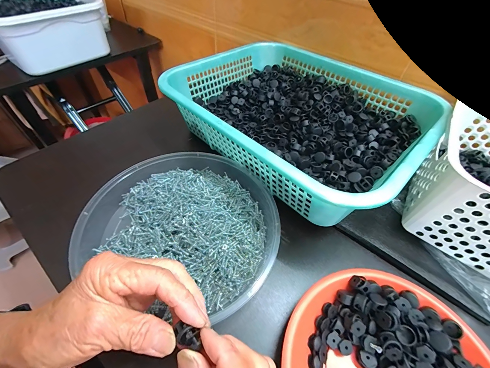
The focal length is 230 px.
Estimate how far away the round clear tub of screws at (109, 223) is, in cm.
30.2
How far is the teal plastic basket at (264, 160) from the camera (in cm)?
38.3
